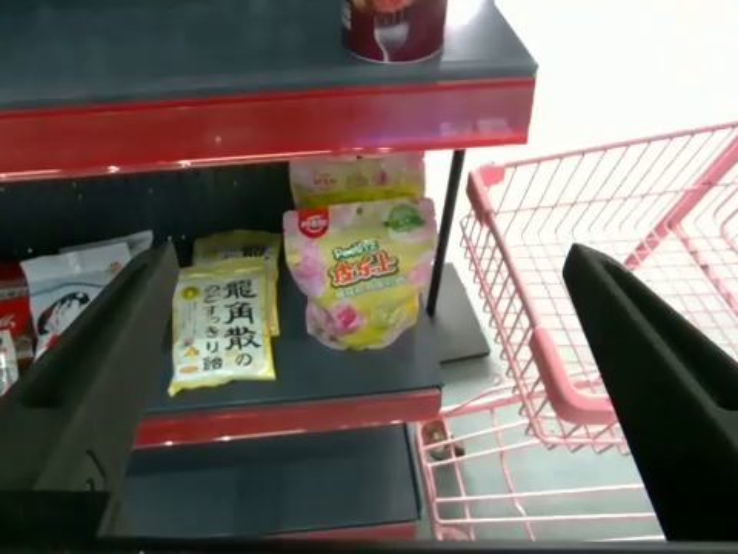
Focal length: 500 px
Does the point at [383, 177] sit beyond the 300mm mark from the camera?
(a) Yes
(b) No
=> a
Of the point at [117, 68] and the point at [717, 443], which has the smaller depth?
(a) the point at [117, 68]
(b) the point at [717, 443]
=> b
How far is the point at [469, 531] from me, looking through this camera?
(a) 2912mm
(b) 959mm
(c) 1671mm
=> b
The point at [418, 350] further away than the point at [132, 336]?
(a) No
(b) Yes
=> b
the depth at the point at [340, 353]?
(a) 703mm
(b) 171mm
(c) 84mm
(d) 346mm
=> a
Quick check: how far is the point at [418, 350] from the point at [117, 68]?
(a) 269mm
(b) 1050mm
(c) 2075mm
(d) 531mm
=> d
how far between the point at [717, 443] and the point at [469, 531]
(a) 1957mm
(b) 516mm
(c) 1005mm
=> c
